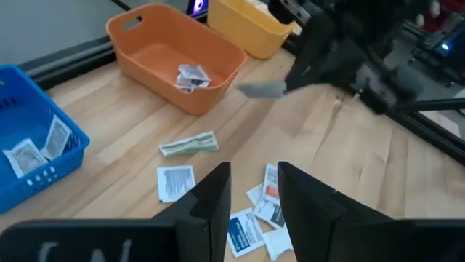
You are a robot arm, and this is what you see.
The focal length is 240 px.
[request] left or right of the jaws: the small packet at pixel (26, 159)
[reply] Left!
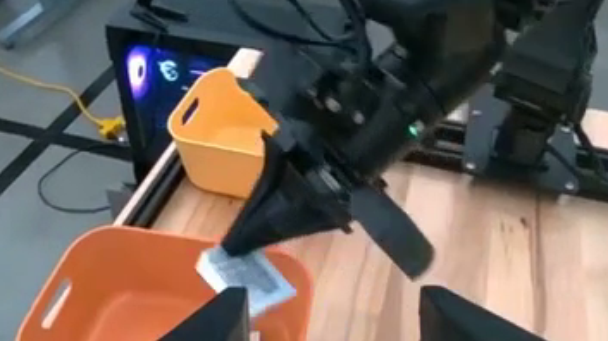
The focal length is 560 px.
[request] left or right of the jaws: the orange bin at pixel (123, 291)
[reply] Left!
